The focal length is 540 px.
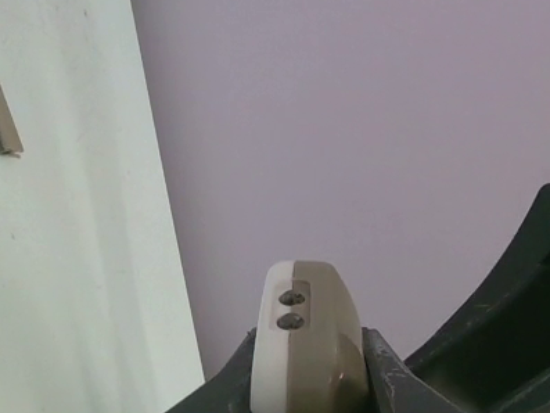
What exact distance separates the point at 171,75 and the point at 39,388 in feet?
1.90

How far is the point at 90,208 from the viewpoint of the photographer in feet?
1.75

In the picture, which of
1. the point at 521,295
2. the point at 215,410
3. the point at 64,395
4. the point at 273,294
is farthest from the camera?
the point at 64,395

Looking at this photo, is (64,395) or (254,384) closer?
(254,384)

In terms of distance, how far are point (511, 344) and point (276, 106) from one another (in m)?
0.69

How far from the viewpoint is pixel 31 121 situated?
464 millimetres

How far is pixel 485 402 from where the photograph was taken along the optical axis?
0.19m

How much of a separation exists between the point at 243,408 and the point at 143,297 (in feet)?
1.79

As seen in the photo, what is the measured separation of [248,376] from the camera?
0.10 meters

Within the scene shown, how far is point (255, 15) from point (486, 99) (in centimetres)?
36.9

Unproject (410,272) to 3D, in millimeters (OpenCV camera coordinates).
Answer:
(203, 98, 792)

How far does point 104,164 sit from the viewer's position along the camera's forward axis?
23.13 inches

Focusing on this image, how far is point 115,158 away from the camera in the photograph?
2.039ft

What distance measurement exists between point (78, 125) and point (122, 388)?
0.26m

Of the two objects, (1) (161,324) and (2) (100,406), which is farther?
(1) (161,324)

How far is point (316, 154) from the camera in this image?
2.705 ft

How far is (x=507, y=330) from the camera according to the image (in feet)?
0.60

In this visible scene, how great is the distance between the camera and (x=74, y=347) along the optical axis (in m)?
0.44

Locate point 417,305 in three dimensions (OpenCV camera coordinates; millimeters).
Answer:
(214, 148, 787)

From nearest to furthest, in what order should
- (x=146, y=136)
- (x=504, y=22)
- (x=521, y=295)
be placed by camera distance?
(x=521, y=295) < (x=146, y=136) < (x=504, y=22)

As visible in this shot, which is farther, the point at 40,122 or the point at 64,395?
the point at 40,122

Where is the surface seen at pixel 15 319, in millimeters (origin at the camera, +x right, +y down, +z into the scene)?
(-178, 78, 381)

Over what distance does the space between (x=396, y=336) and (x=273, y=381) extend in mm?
743
